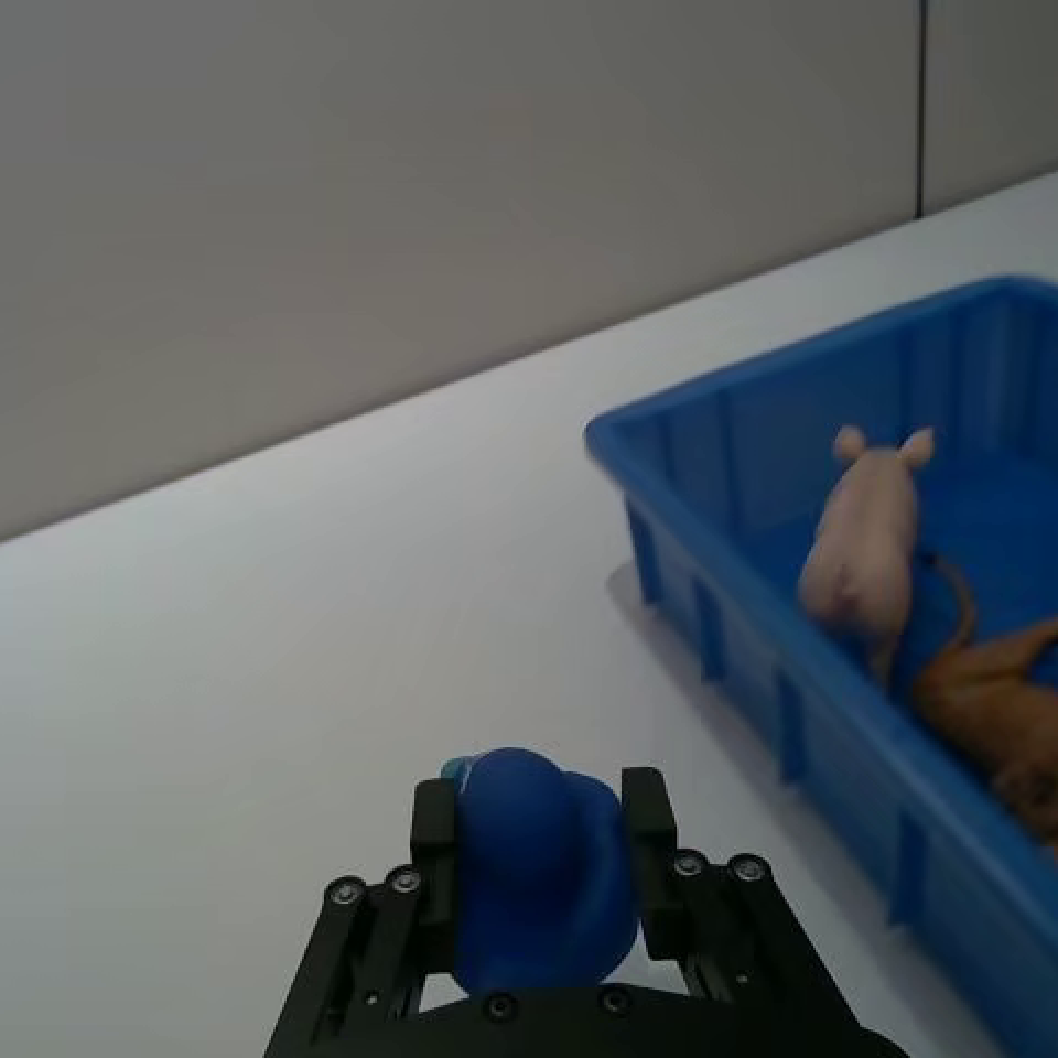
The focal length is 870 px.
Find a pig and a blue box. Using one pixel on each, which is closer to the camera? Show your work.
Pig: pixel (854, 585), depth ≈ 22.6 cm
Blue box: pixel (1054, 395), depth ≈ 30.3 cm
Depths: 22.6 < 30.3
Closer to the camera: pig
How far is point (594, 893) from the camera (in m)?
0.160
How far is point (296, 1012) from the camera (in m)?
0.128
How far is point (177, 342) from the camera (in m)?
0.461
